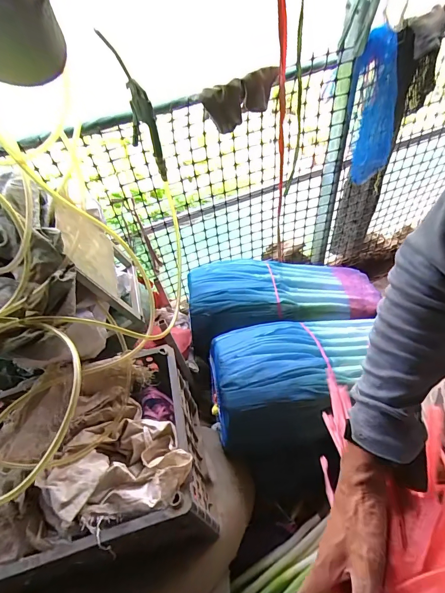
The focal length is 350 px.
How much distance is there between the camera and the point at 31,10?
346 mm

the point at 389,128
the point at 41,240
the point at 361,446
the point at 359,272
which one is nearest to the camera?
the point at 361,446

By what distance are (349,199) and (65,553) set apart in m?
1.117

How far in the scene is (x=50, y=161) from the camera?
2.430 feet

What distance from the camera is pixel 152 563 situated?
27.23 inches

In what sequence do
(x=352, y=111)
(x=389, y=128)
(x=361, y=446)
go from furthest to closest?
(x=389, y=128), (x=352, y=111), (x=361, y=446)

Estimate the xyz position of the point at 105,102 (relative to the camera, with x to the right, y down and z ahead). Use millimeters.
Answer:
(-257, -425, 758)

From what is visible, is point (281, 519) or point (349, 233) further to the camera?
point (349, 233)

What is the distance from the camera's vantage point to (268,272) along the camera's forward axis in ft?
3.574

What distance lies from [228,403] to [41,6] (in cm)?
72.0

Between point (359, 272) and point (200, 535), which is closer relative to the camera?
point (200, 535)

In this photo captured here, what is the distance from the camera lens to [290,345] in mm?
870

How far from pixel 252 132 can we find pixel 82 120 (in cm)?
39.7

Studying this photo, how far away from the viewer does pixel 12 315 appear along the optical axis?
58.2cm

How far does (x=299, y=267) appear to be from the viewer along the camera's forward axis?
1174 mm

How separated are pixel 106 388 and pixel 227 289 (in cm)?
43.5

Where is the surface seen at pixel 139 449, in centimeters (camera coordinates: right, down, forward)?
(-15.4, 28.5, 64.5)

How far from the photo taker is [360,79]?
2.697 feet

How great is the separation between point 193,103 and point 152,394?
61.9cm

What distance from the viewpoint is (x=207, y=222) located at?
1.030 m

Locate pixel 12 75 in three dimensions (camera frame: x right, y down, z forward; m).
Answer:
(-0.255, -0.269, 0.420)

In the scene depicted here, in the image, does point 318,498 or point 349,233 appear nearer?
point 318,498

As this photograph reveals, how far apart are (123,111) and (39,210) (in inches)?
12.48
